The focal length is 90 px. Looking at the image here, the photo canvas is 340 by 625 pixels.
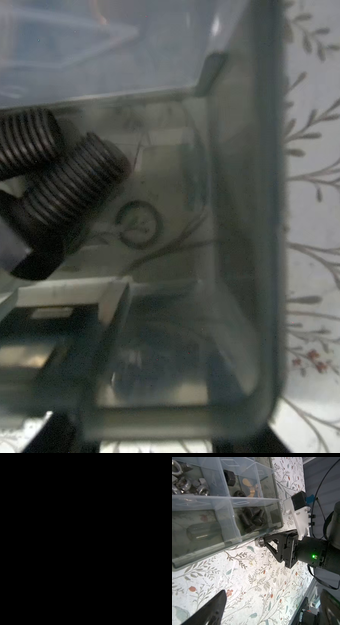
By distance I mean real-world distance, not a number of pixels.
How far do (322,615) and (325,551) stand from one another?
0.339m

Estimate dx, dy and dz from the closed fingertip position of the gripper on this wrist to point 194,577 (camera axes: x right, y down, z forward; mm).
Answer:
(-109, 1, 73)

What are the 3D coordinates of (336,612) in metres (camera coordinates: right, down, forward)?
(0.060, 0.051, 0.061)

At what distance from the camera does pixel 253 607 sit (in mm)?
235

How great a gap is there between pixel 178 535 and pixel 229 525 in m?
0.068

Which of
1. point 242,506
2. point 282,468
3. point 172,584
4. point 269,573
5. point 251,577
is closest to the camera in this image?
point 172,584

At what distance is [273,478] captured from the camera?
0.774 ft

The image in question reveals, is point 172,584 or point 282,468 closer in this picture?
point 172,584

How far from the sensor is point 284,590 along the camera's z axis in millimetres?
330

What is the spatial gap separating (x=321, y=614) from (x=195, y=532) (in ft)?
1.631

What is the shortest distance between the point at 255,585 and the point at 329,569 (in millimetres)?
173

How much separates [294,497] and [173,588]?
9.37 inches

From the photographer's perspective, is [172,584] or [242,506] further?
[242,506]

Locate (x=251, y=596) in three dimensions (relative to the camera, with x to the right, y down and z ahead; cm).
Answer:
(-0.7, 12.7, 23.4)

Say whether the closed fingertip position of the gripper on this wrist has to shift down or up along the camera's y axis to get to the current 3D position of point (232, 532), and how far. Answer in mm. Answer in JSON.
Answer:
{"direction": "up", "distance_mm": 64}

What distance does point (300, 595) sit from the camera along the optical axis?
41.8 cm

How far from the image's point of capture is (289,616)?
13.56 inches

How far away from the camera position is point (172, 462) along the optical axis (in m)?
0.149

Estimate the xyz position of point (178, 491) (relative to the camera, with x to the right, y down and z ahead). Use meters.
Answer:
(-0.096, -0.059, 0.140)

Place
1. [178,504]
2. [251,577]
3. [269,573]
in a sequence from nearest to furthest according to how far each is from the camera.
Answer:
[178,504]
[251,577]
[269,573]

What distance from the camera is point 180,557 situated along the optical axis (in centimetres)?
15.5

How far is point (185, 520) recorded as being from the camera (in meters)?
0.161

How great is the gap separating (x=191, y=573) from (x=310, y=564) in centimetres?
21.6

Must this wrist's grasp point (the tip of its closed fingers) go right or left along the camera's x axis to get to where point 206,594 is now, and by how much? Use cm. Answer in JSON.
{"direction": "left", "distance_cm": 9.6}

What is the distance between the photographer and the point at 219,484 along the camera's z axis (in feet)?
0.493

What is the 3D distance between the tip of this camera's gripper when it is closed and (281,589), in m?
0.262

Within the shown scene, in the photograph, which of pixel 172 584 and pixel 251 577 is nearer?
pixel 172 584
